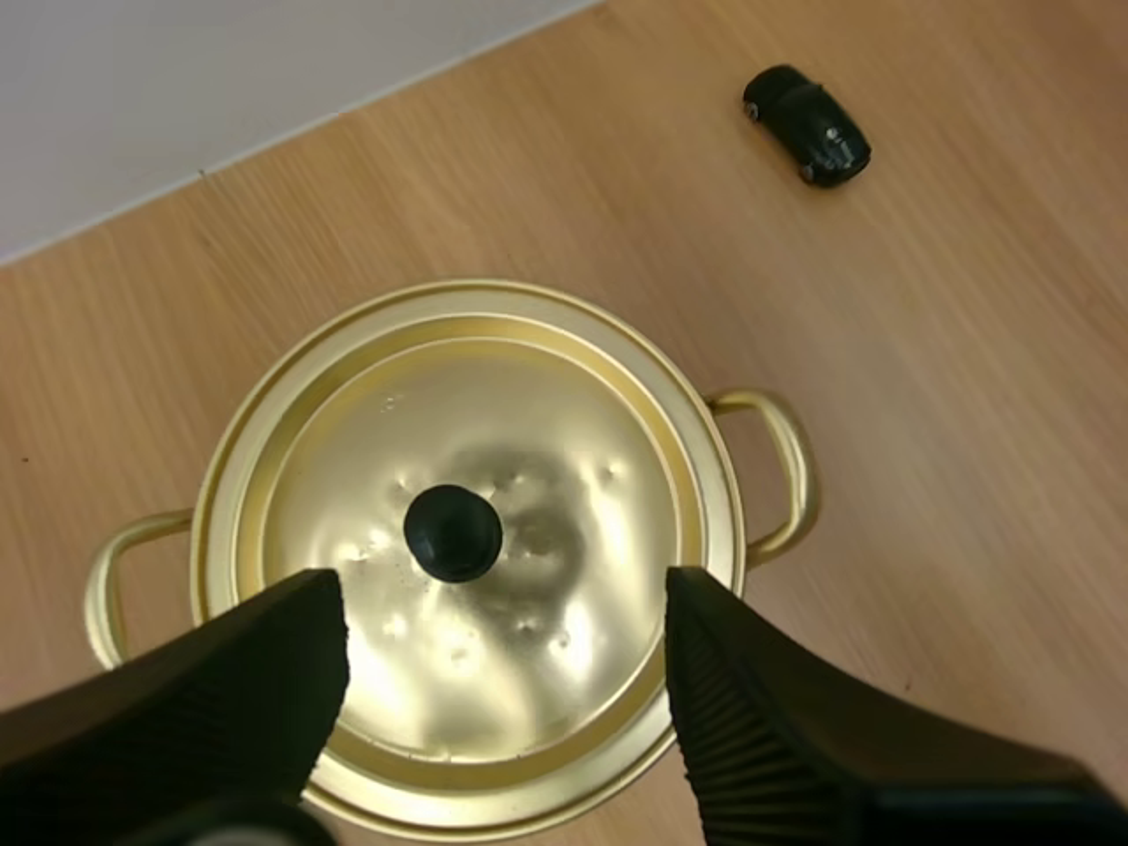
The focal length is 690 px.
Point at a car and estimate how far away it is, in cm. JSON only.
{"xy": [809, 122], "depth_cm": 30.7}
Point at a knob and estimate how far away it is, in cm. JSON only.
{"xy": [453, 531], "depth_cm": 18.3}
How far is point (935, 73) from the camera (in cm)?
33.5
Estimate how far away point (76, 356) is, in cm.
30.0
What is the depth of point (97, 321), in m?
0.303
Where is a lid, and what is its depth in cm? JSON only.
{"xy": [564, 512], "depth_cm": 21.1}
